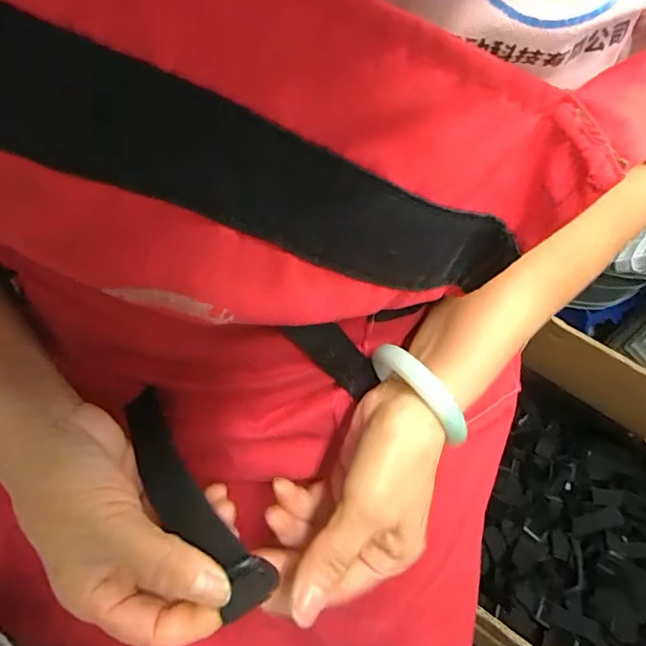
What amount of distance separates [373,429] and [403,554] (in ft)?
0.219

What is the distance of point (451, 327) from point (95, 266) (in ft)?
0.622

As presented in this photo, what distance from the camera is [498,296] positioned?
28.0 cm

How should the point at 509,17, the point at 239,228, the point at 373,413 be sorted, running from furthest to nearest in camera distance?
the point at 373,413 > the point at 239,228 > the point at 509,17

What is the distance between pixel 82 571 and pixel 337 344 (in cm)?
17.1

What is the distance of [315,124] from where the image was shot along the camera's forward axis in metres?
0.172

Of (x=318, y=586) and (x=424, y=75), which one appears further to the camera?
(x=318, y=586)

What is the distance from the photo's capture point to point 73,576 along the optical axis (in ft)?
0.754

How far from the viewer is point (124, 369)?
282mm

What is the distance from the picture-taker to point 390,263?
20.9 cm

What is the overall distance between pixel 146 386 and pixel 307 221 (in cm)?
15.9

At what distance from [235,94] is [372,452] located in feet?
0.577

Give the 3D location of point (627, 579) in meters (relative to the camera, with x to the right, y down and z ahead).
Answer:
(0.412, 0.347, 0.681)

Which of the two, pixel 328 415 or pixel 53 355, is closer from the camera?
pixel 53 355

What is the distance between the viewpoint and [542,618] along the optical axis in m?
0.691

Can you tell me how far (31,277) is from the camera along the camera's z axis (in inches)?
10.41

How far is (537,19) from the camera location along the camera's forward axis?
146 mm

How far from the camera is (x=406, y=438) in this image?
0.840ft

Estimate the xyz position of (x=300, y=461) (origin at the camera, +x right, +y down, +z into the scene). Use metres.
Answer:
(-0.016, 0.097, 0.352)

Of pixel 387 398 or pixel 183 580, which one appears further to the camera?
pixel 387 398

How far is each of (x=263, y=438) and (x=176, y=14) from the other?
0.256 m

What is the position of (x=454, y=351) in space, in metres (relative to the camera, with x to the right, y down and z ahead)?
(0.074, 0.016, 0.281)

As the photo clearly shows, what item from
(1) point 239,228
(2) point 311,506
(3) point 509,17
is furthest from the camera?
(2) point 311,506
